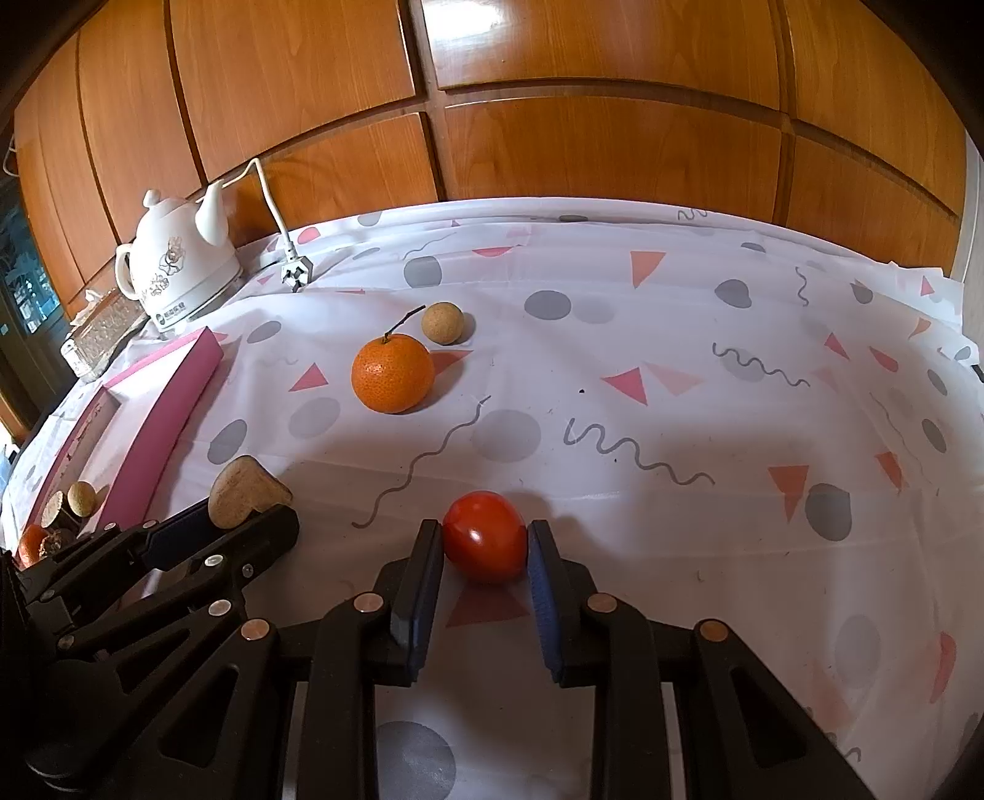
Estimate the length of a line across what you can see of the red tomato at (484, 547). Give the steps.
Physical span ≈ 3.0 cm
Opposite edges: (484, 491), (484, 583)
Apparent span = 583 − 491 = 92 px
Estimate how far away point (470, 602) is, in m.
0.115
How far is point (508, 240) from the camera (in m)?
0.311
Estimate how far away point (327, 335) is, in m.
0.243
